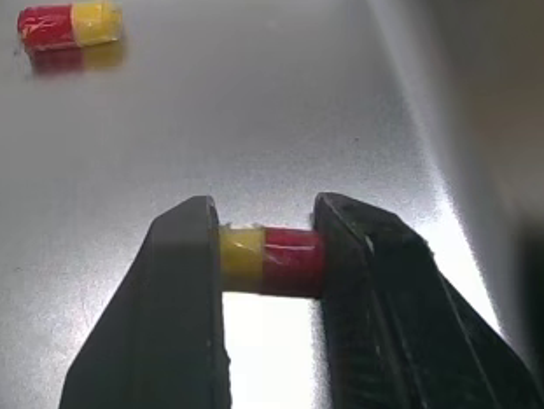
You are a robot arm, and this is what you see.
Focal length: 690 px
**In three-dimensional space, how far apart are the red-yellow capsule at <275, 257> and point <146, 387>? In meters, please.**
0.036 meters

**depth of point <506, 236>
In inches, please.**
4.1 inches

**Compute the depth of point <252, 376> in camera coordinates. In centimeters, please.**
9.8 centimeters

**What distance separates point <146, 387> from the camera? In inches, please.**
2.6 inches

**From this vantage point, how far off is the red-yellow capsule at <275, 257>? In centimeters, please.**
9.8 centimeters

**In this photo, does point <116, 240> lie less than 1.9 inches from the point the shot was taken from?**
nope

